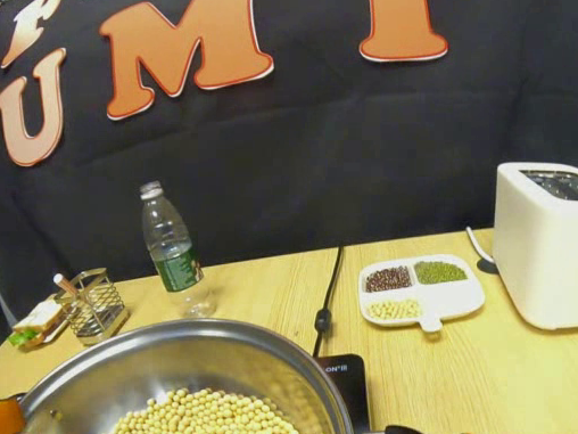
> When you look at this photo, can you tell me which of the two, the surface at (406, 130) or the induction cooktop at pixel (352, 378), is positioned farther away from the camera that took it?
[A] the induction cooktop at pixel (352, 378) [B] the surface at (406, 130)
B
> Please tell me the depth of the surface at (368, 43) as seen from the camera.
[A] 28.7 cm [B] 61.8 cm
B
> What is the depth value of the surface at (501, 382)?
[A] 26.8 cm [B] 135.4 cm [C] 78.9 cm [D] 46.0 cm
A
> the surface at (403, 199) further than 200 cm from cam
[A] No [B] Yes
A
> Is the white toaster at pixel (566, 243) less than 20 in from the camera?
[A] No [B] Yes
B
